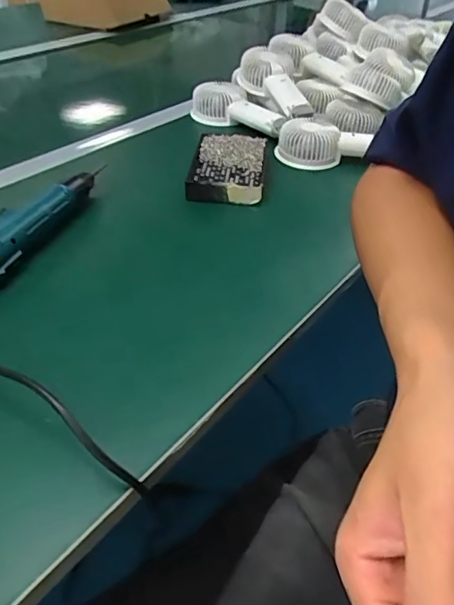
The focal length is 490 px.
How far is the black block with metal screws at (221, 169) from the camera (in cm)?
61.5
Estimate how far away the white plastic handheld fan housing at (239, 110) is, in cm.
74.2
